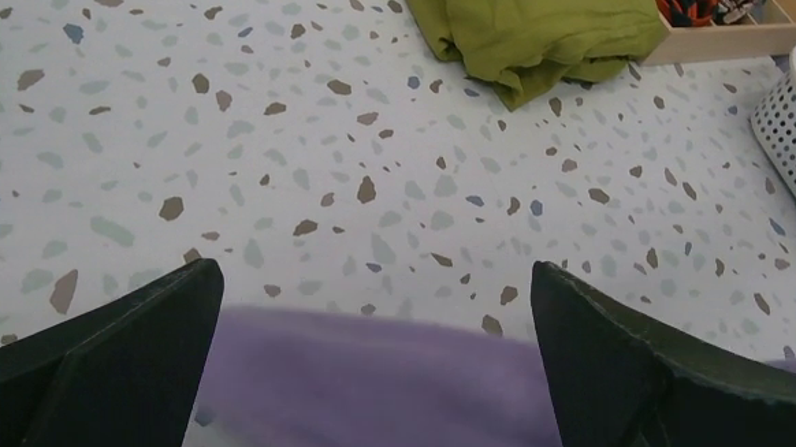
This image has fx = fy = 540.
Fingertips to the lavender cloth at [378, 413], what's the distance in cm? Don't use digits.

Twenty-one centimetres.

